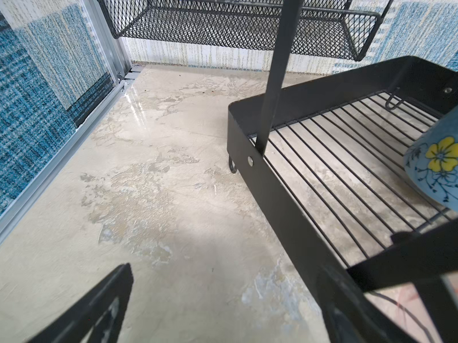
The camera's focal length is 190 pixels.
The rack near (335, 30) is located 327 millimetres from the end effector's fingertips.
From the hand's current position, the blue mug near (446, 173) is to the right.
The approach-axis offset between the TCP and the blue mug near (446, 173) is 80 millimetres.
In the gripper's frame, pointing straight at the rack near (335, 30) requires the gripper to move up.
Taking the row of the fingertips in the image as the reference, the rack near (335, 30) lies above it.
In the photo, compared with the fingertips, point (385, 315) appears lower.
